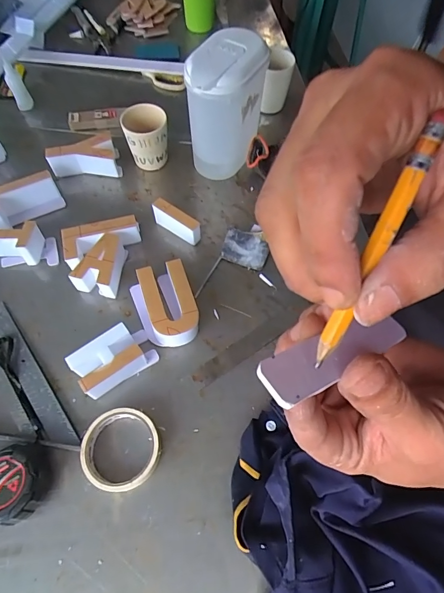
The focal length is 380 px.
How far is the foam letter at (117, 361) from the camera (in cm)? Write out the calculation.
Edges: (78, 380), (147, 338)
Actual size ≈ 10.5 cm
Size in pixels = √((147 − 78)² + (380 − 338)²) = 81 px
Depth = focal length × actual size / size in pixels = 380 × 10.5 / 81 = 49.3 cm
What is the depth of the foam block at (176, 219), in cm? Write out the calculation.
Edges: (152, 206), (200, 237)
Actual size ≈ 9.2 cm
Size in pixels = √((200 − 152)² + (237 − 206)²) = 57 px
Depth = focal length × actual size / size in pixels = 380 × 9.2 / 57 = 61.3 cm
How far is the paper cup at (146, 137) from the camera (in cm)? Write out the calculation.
Edges: (144, 103), (144, 170)
Actual size ≈ 11.7 cm
Size in pixels = 170 − 103 = 67 px
Depth = focal length × actual size / size in pixels = 380 × 11.7 / 67 = 66.4 cm
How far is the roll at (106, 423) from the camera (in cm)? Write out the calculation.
Edges: (120, 407), (120, 493)
Actual size ≈ 10.2 cm
Size in pixels = 493 − 407 = 86 px
Depth = focal length × actual size / size in pixels = 380 × 10.2 / 86 = 45.1 cm
